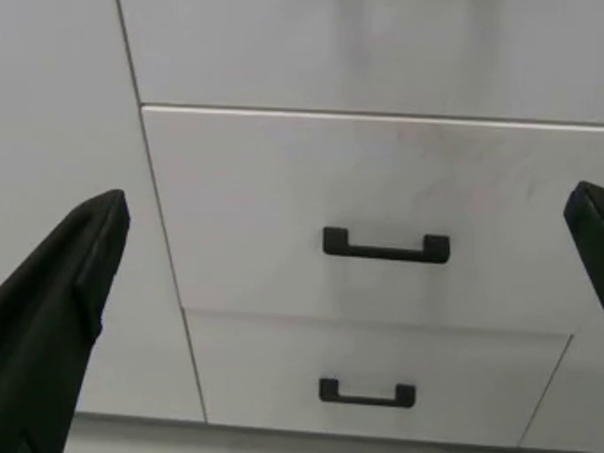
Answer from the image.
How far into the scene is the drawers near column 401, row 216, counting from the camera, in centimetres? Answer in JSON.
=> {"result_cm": 46.2}
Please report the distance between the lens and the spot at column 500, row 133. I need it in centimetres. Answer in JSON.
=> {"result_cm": 40.9}
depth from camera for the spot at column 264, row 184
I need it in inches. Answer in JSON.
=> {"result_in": 17.9}
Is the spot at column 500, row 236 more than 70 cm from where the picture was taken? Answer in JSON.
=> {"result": false}
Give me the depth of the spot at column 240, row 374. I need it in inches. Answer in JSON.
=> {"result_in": 24.1}
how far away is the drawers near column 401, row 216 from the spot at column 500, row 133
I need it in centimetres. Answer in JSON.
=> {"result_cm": 10.0}
